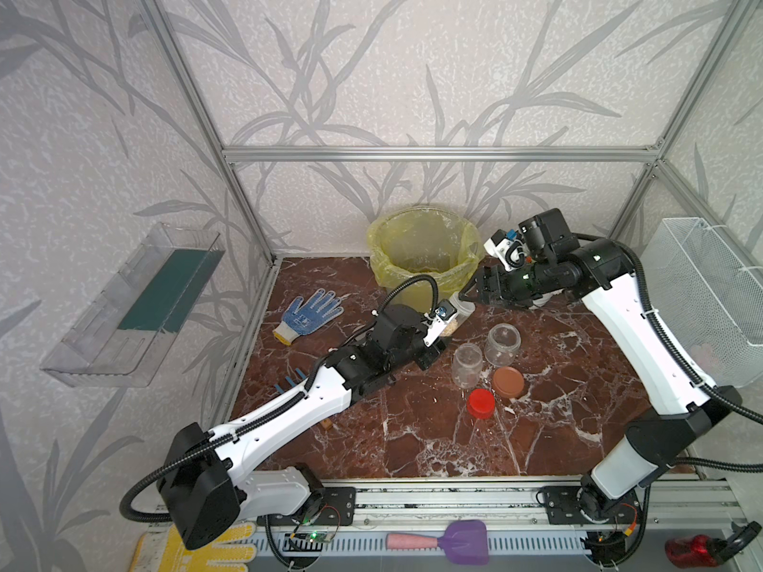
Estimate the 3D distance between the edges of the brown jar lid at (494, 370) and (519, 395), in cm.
8.7
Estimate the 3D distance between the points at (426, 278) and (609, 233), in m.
0.891
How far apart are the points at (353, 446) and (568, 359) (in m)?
0.619
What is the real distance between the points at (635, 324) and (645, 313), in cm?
2.1
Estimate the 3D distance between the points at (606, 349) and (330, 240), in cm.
93.8
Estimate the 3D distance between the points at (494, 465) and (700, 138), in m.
0.923
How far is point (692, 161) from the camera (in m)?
0.880
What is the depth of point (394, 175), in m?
1.037
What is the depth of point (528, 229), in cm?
56.2
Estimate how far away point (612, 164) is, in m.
1.013
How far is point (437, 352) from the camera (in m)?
0.658
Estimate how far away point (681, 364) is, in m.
0.437
